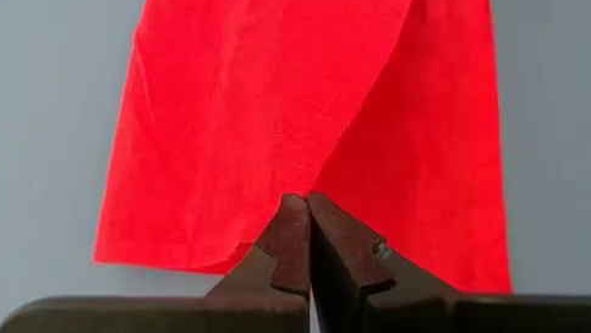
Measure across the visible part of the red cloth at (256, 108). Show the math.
Real size ≈ 25.2 cm
Edges: (121, 108), (497, 108)
Size in the image = 497 − 121 = 376 px
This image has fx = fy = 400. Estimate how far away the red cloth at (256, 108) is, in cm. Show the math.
Depth = focal length × real size / size in the image = 400 × 25.2 / 376 = 26.8 cm
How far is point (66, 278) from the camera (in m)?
0.269
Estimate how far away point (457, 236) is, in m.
0.227
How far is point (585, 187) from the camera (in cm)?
22.0
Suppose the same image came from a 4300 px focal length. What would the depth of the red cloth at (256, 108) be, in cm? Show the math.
Depth = focal length × real size / size in the image = 4300 × 25.2 / 376 = 288.2 cm
